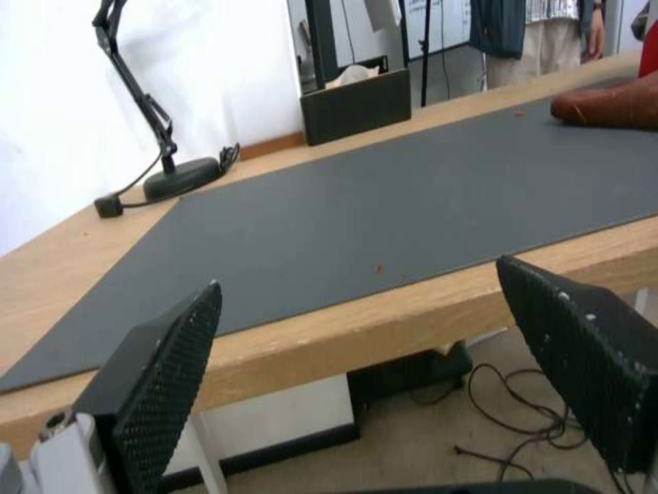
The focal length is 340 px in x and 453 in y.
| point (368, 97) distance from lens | 71.9 cm |
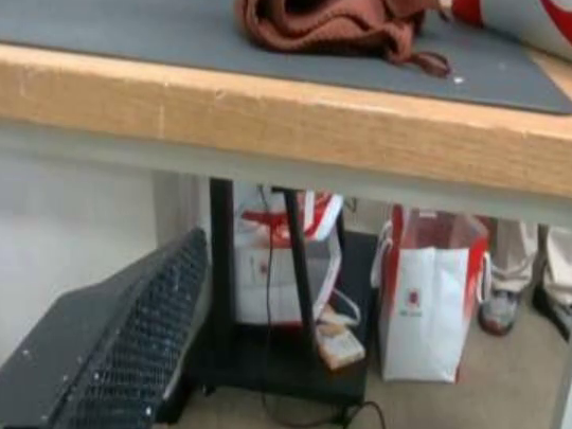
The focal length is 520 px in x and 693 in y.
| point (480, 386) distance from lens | 134.8 cm |
